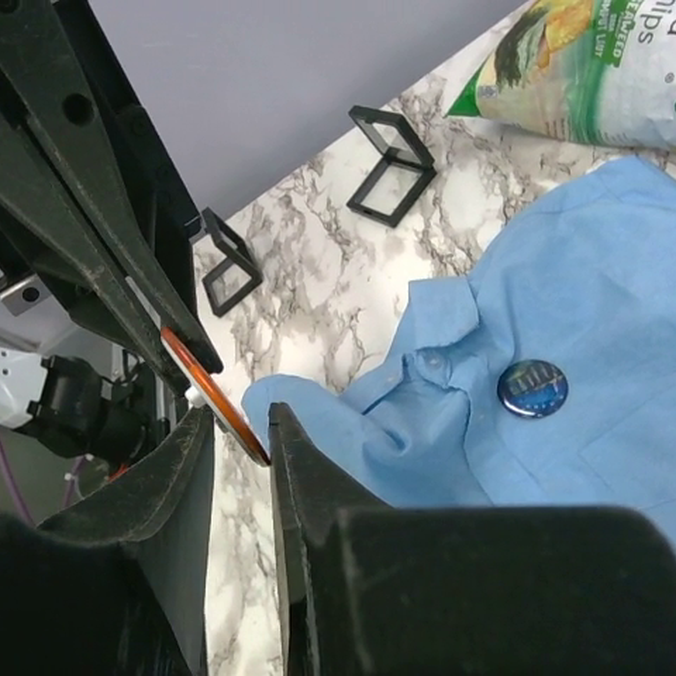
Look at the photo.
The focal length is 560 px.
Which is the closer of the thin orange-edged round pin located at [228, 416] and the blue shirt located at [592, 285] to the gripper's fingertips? The thin orange-edged round pin
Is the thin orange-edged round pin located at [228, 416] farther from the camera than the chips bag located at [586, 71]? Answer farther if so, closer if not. Closer
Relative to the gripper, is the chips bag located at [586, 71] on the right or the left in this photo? Right
